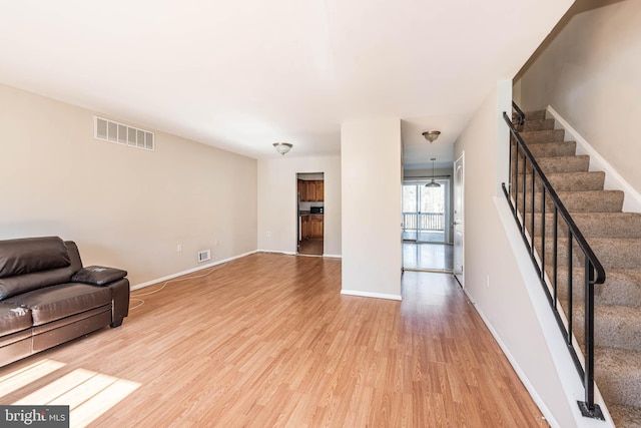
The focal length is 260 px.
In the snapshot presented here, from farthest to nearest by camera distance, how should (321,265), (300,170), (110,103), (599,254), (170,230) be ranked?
(300,170) → (321,265) → (170,230) → (110,103) → (599,254)

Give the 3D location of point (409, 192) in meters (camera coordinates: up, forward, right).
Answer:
(0.76, 9.36, 3.22)

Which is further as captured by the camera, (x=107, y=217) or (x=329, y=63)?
(x=107, y=217)

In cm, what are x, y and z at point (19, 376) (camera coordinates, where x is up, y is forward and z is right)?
(-120, 191, -223)

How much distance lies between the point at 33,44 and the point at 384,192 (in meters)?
3.63

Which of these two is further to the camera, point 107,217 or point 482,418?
point 107,217

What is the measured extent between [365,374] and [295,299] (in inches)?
67.6

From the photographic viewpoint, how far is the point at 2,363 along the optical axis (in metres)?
1.91

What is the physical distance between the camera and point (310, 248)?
24.8ft

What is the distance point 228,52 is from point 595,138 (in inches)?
140

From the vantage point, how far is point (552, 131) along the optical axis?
3039 millimetres

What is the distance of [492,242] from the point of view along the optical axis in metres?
2.60

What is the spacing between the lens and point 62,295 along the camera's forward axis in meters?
2.27

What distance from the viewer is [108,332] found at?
8.46 feet

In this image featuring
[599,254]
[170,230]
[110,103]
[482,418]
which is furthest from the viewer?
[170,230]

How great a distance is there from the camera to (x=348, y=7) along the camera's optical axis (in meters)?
1.56

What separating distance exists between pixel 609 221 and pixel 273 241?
239 inches

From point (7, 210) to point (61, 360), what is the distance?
1702 mm

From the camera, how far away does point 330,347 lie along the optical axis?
2.35m

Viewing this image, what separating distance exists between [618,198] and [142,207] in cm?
561

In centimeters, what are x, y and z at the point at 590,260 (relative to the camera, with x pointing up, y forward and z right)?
(-22, 124, 130)

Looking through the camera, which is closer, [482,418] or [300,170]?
[482,418]

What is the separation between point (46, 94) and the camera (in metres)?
2.85
